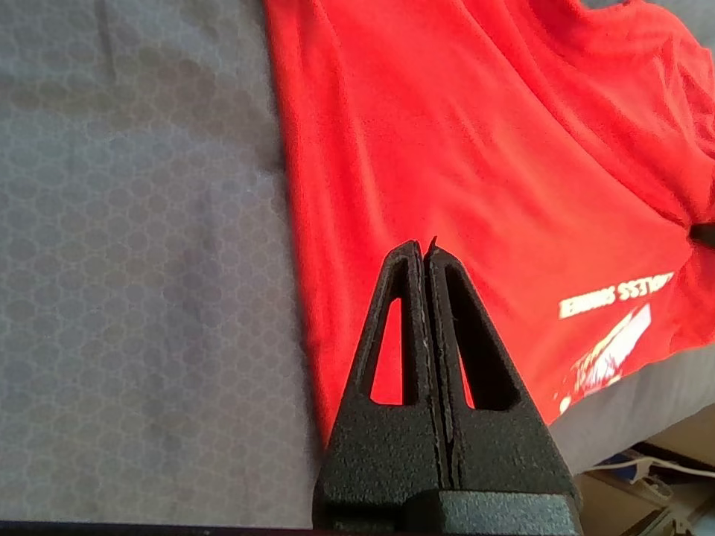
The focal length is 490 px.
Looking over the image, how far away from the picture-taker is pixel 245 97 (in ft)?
0.579

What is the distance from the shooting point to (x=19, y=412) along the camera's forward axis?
147 mm

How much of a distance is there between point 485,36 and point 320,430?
7.64 inches

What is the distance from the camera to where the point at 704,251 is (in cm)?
37.7

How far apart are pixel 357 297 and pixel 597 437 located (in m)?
0.310

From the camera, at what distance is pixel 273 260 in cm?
18.9

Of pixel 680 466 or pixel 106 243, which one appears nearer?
pixel 106 243

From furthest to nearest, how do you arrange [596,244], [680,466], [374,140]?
[680,466], [596,244], [374,140]

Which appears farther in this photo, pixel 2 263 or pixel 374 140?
pixel 374 140

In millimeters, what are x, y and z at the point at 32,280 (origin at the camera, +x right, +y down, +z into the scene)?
(-95, 4, 145)

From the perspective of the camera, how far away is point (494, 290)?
0.238 meters

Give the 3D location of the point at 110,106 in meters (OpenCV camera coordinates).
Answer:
(-0.076, -0.050, 0.153)

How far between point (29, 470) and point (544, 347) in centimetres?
23.7

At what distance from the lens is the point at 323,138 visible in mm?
189

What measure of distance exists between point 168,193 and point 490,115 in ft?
0.482

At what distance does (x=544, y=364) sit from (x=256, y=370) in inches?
6.64

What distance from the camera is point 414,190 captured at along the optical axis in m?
0.206

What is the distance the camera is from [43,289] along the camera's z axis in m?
0.147

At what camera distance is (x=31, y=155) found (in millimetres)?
142

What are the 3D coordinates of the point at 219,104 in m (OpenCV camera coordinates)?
(-0.048, -0.057, 0.172)

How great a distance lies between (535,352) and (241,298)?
16.7cm

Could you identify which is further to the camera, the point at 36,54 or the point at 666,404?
the point at 666,404

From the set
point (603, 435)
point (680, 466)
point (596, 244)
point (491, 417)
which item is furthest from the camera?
point (680, 466)
